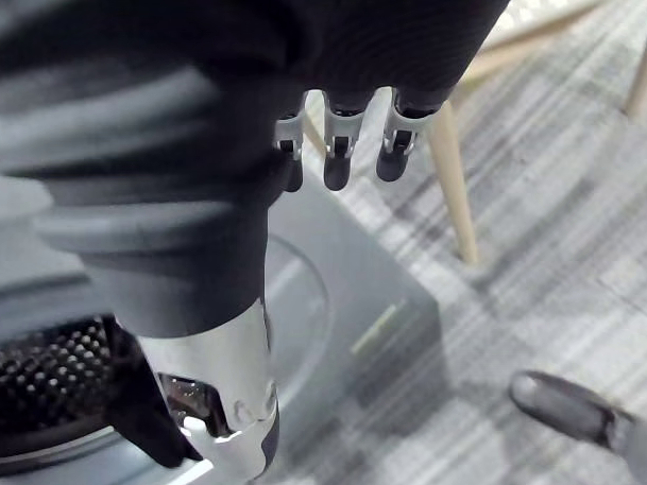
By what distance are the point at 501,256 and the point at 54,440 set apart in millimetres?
684

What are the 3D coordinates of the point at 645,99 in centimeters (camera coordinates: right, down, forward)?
(51.8, -23.1, 53.3)

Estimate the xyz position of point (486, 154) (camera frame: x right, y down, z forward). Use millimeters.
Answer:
(312, -169, 638)

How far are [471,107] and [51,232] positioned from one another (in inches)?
30.53

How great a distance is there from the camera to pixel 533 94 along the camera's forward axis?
2.058ft

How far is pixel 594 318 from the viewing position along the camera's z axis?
19.02 inches

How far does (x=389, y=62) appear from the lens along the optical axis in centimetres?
7.1

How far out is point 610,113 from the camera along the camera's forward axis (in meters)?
0.555

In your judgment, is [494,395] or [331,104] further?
[494,395]

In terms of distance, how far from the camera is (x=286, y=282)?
0.281m

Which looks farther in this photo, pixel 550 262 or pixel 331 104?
pixel 550 262

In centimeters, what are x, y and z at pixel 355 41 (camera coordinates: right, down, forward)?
(0.6, -3.8, 6.3)

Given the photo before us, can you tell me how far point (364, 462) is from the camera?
572 mm

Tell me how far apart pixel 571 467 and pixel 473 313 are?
24.3 centimetres

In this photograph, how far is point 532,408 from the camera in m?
0.472

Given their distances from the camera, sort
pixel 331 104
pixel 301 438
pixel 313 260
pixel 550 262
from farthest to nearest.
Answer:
pixel 301 438 > pixel 550 262 > pixel 313 260 > pixel 331 104

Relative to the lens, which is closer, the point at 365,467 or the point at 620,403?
the point at 620,403

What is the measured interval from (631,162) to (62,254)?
0.724 m

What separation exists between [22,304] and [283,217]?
0.503 ft

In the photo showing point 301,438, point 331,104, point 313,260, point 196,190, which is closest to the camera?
point 196,190

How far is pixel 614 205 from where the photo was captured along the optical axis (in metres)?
0.514

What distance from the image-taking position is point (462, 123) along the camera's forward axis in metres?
0.681

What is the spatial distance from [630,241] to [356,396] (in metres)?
0.512
